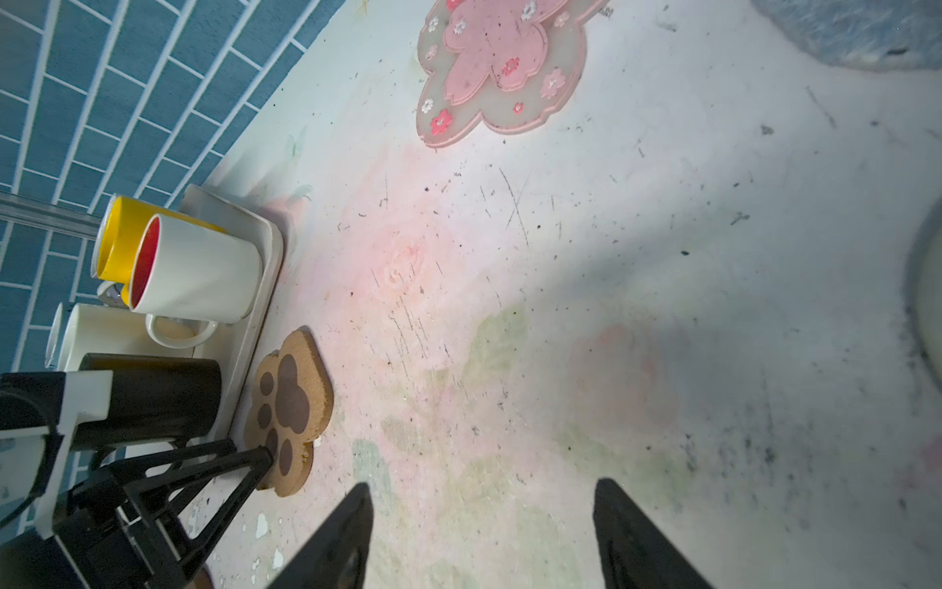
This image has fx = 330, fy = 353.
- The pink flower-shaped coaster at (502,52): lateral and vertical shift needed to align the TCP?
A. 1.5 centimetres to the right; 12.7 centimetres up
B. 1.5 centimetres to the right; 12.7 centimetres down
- A
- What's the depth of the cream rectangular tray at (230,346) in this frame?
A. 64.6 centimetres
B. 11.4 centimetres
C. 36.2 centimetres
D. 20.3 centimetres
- C
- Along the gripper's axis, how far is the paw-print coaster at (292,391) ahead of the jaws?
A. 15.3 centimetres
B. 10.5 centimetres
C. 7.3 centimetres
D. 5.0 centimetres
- A
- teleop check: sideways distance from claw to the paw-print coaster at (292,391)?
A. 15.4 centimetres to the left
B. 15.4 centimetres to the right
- A
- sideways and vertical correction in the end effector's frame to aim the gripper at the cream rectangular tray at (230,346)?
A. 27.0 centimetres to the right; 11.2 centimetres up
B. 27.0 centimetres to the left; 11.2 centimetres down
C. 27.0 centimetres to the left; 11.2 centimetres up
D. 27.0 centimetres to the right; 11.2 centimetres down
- B
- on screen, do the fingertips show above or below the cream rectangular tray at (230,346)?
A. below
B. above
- A
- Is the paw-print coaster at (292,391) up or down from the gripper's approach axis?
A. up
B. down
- B
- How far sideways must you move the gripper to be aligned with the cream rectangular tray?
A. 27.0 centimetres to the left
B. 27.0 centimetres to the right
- A
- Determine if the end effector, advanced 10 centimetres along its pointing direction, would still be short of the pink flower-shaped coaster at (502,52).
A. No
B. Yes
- B
